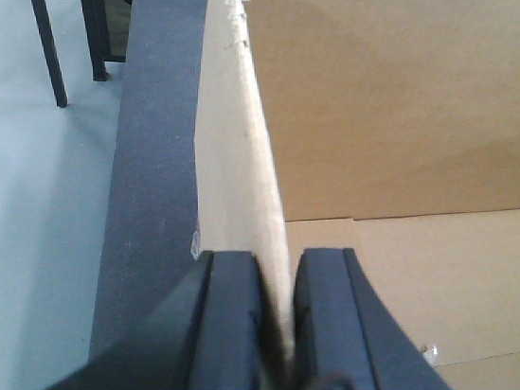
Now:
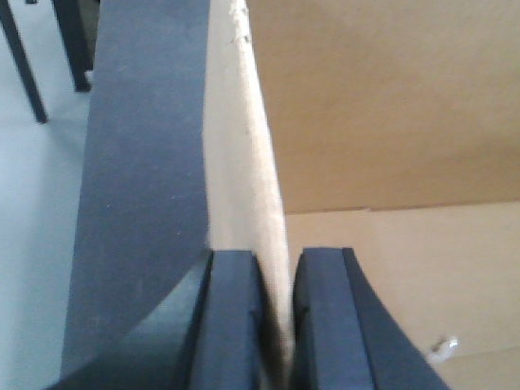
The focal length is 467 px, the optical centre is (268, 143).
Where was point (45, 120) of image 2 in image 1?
[66, 105]
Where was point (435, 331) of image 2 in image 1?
hidden
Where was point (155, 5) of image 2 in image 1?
[179, 6]
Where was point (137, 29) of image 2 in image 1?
[160, 28]
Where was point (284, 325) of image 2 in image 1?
moved
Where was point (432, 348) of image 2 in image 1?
hidden
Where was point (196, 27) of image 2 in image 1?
hidden
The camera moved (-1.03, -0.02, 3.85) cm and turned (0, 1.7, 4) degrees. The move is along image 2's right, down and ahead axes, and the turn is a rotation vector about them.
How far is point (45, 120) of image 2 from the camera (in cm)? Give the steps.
Match in image 1: (66, 105)
Lens distortion: small
Corrected for the turn = (66, 105) rotated by (0, -1.7, -4) degrees = (47, 119)
Parallax in x = 47 − 45 = 2 px, too small to triangulate
Estimated depth ≈ 161.8 cm
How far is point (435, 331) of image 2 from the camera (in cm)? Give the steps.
Match in image 1: hidden, so can't triangulate
Estimated depth ≈ 35.2 cm
